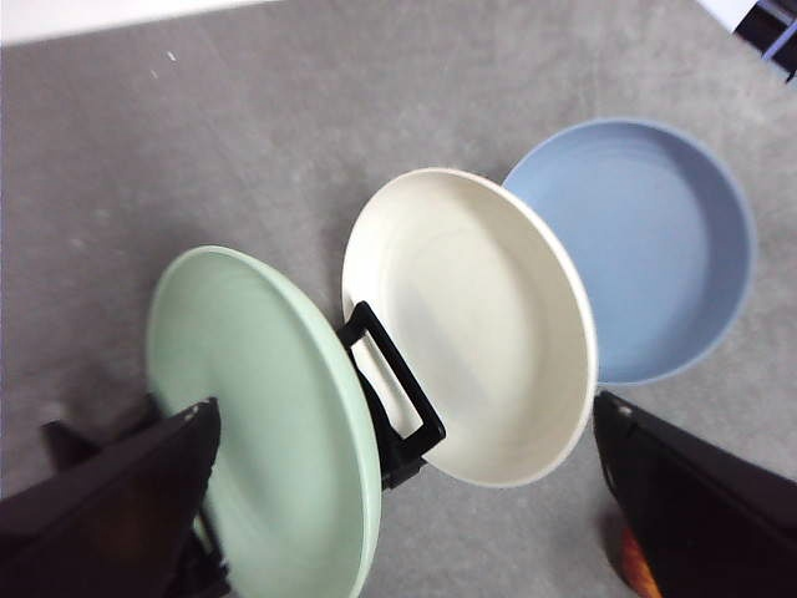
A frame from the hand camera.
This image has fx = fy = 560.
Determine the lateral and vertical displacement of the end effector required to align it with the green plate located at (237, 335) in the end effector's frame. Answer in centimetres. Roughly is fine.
Left: 10 cm; down: 6 cm.

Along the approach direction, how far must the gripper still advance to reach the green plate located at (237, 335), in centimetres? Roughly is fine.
18 cm.

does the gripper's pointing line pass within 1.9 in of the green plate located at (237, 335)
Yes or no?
No.

